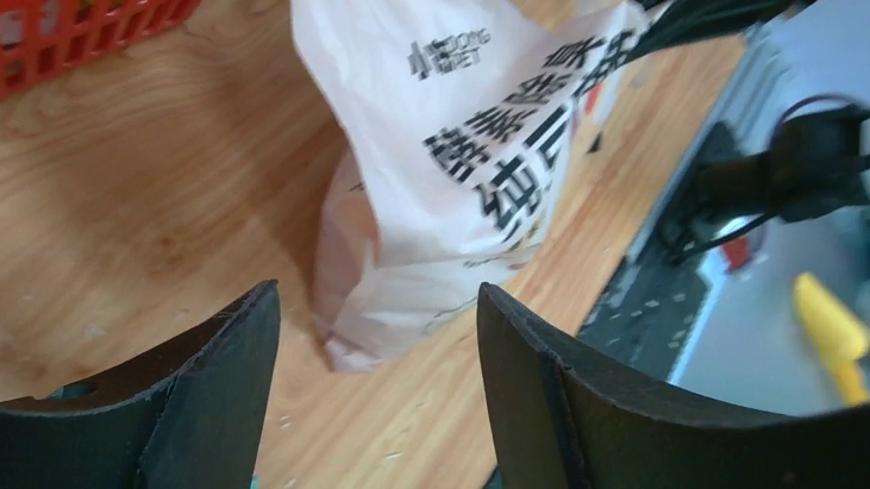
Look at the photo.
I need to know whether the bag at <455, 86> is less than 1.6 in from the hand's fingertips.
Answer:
no
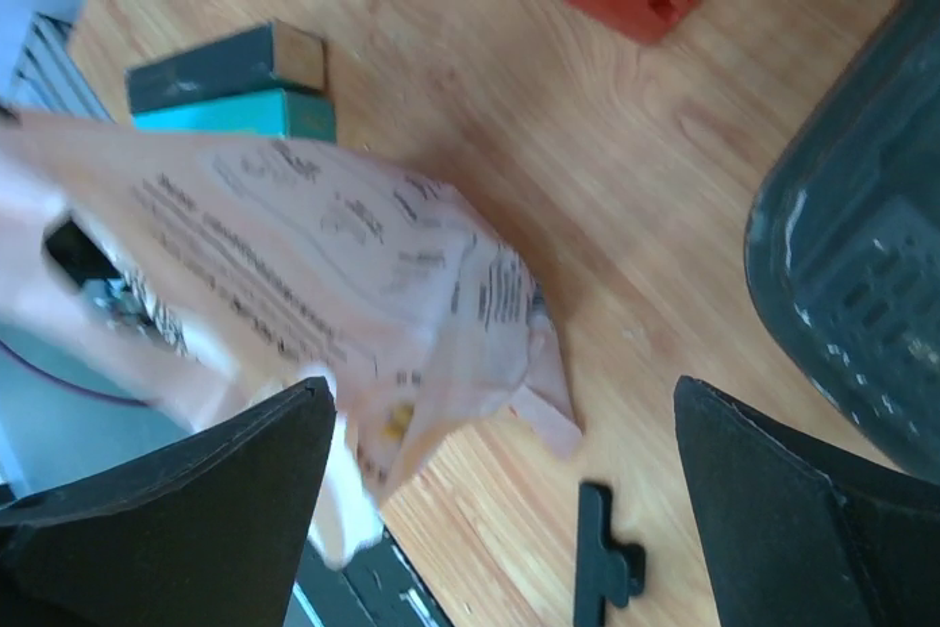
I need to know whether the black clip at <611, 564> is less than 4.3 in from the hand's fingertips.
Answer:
no
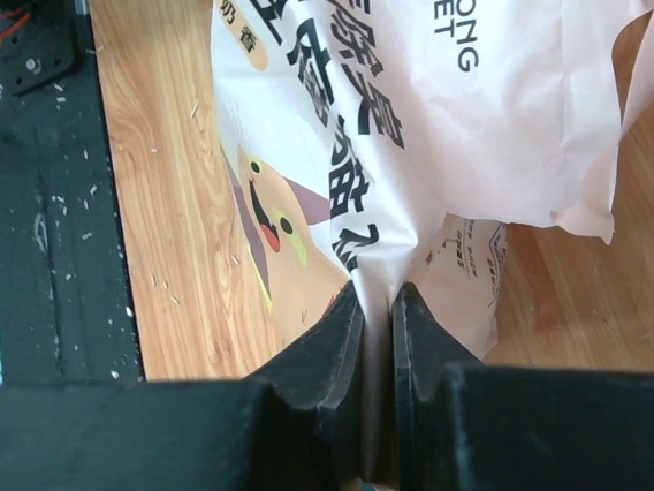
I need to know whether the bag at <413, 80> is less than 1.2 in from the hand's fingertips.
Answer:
no
